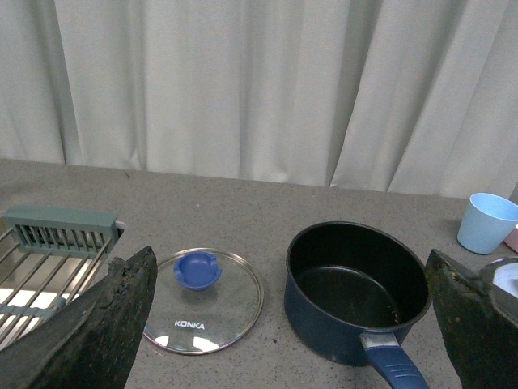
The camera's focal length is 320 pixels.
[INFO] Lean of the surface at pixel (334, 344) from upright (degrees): 7
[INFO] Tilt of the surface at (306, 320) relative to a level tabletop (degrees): 84
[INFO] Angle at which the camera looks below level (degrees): 33
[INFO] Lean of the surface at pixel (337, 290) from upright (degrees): 86
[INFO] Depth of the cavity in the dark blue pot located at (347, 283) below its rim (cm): 8.3
